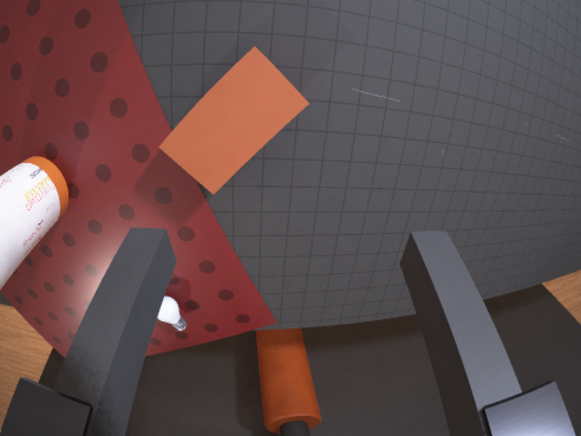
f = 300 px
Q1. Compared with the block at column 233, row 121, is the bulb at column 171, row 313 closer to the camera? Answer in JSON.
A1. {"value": false}

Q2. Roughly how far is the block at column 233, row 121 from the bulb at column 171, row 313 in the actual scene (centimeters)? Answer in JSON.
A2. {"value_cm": 17.4}

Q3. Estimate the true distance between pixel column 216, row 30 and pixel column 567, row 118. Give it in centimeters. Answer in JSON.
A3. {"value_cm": 36.2}

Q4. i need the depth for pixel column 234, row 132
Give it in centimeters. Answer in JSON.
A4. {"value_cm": 15.9}

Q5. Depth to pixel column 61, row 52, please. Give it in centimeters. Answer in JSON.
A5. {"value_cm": 14.0}

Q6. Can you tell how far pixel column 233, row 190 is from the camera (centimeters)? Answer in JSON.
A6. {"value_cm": 21.2}

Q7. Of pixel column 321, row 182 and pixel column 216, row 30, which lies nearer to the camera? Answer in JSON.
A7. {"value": "pixel column 216, row 30"}

